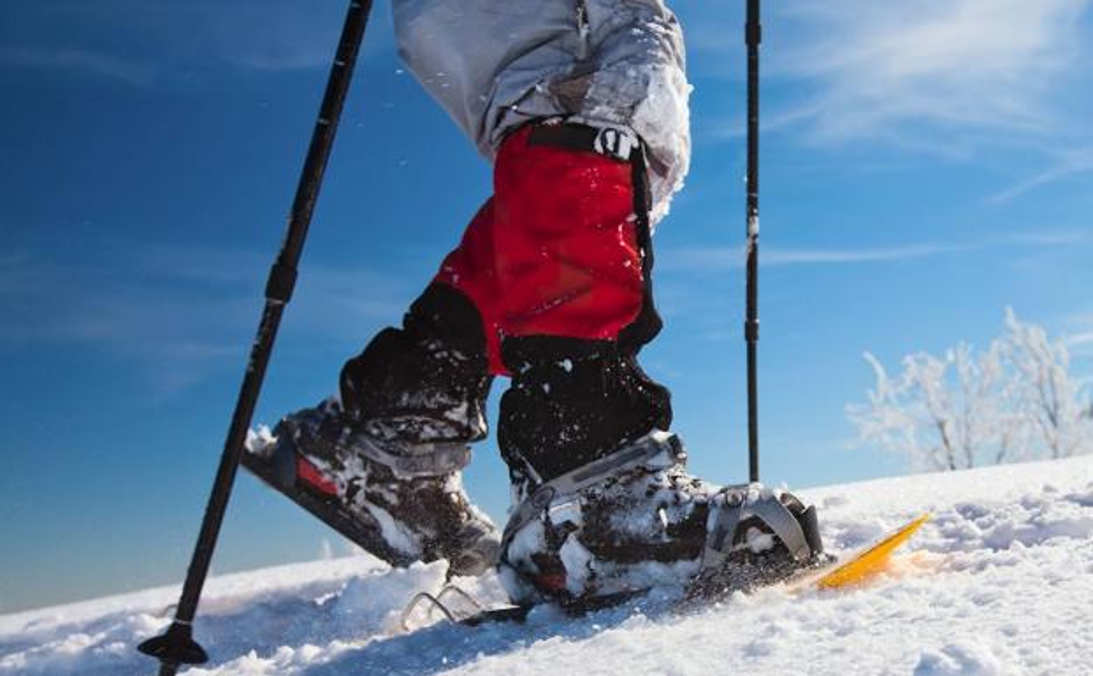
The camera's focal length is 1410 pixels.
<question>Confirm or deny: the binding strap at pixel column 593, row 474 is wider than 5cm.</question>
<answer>no</answer>
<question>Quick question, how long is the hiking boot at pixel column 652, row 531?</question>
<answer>approximately 30cm</answer>
